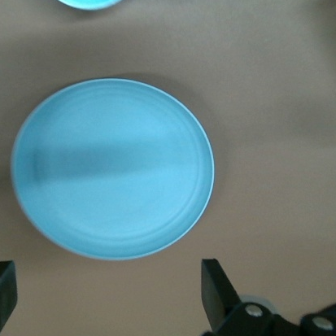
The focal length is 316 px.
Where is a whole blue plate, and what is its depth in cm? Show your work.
Location: (111, 167)
Opposite edges: (11, 169), (214, 169)
Size in the image = 214 - 11 = 203 px
Actual size: about 20.9 cm
Depth = focal length * actual size / size in the image = 316 * 20.9 / 203 = 32.5 cm
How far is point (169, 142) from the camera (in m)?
0.319
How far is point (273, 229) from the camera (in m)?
0.358
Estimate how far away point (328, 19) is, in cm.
27.5
